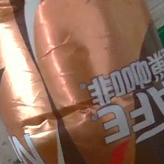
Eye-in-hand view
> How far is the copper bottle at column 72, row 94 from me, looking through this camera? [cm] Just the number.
8.3
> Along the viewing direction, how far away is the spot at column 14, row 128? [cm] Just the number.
9.0
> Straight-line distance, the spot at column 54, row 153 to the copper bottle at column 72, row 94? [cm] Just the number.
1.8
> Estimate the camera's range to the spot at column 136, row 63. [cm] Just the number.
8.9
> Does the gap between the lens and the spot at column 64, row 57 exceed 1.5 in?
yes
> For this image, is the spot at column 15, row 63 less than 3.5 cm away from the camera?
no
